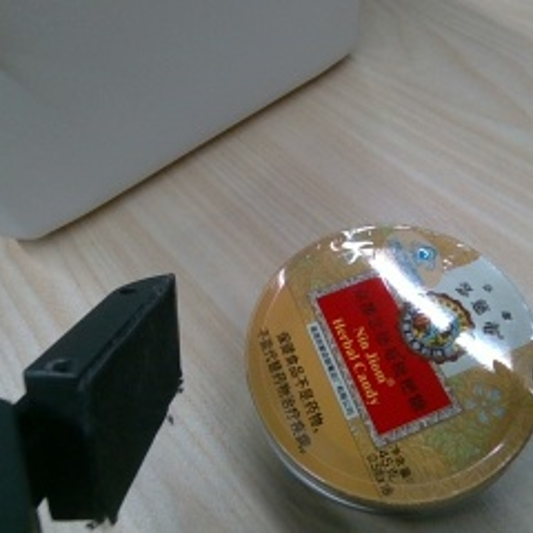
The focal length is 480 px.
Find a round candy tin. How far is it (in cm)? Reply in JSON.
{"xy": [391, 352], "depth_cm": 11.2}
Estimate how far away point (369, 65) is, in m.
0.209
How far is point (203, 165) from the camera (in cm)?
18.5
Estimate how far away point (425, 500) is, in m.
0.096
